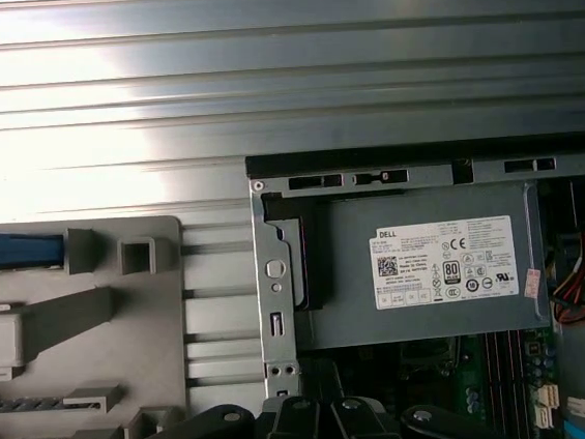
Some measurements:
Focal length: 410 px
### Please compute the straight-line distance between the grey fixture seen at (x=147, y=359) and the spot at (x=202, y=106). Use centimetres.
approx. 23.6 centimetres

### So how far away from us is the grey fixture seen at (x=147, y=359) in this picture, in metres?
approx. 0.363 metres

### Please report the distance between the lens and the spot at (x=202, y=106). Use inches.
approx. 14.9 inches

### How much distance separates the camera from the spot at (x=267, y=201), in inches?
approx. 8.1 inches

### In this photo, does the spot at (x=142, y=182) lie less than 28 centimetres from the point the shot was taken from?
no

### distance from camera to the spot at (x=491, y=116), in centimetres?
approx. 38.5 centimetres

